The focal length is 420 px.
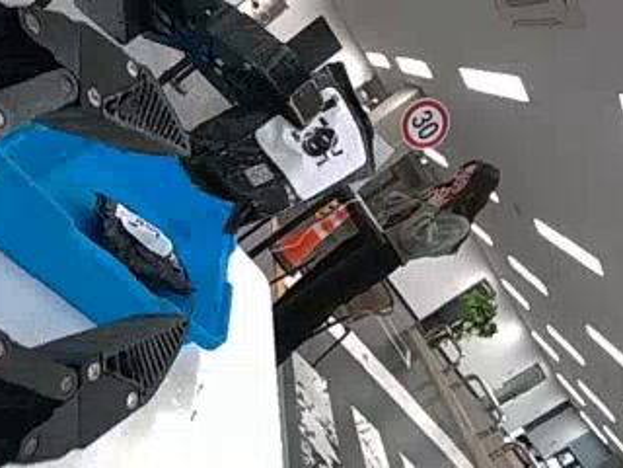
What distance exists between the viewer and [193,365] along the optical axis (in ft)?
1.514

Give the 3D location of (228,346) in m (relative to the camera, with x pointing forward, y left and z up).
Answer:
(0.556, 0.107, -0.146)

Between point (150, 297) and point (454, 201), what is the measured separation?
1.927 metres

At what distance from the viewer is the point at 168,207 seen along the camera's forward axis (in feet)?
2.031

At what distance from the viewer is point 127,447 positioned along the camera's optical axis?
0.324 meters

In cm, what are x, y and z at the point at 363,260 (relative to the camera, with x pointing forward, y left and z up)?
(201.0, -24.7, -12.4)

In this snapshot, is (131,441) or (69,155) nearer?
(131,441)

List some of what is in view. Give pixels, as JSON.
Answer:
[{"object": "held packet", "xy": [314, 147]}]

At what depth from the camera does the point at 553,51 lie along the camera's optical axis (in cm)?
293.8

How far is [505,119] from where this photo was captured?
414.1 cm

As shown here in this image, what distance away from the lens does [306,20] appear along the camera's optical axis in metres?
6.484

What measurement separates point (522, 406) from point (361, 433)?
4.947 metres

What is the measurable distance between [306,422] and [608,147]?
2887 millimetres

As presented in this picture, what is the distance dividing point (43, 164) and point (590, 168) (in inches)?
155.34

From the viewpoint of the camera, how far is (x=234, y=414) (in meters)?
0.470

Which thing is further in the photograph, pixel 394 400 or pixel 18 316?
pixel 394 400

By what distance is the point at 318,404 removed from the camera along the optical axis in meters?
2.594

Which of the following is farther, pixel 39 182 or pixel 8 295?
pixel 39 182
